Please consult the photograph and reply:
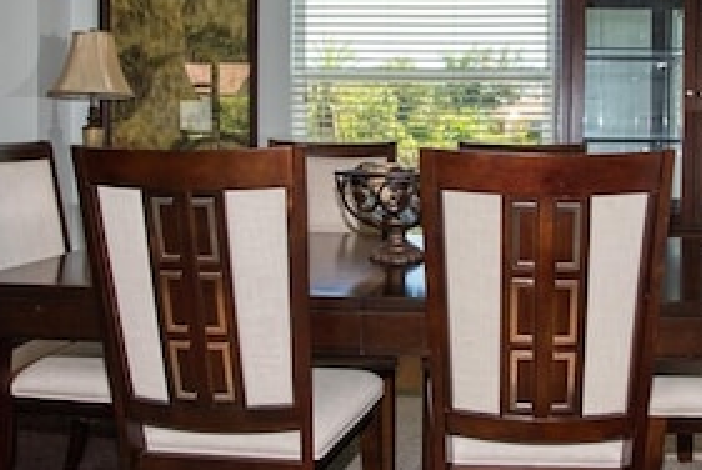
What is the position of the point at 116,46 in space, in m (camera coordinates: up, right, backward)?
(0.89, -1.06, -3.93)

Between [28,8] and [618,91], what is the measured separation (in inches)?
105

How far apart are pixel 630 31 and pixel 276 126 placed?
69.2 inches

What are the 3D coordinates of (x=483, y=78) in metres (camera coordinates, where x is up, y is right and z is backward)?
(0.76, 0.65, -3.84)

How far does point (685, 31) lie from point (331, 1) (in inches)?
67.3

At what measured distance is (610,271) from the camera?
138cm

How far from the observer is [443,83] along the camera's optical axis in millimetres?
3891

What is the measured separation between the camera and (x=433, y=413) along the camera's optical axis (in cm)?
156

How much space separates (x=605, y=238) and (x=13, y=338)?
1.35 meters

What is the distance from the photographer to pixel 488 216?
1384mm

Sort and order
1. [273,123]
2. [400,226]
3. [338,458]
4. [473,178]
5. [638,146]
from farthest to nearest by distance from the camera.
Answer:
[273,123] → [638,146] → [338,458] → [400,226] → [473,178]

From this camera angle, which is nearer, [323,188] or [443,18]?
[323,188]

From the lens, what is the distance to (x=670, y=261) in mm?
1967

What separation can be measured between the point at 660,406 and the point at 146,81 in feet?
10.2

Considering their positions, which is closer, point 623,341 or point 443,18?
point 623,341

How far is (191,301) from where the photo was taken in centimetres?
158

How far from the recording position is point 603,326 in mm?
1418

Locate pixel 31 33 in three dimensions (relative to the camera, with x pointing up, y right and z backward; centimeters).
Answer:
(92, -142, -389)

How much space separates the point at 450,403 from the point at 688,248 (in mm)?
1012

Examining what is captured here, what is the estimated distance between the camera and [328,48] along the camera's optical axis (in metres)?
3.99

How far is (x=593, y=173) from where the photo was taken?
1.32 m

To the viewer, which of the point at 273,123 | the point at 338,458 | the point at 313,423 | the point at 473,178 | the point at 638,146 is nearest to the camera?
the point at 473,178

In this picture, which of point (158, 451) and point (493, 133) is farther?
point (493, 133)
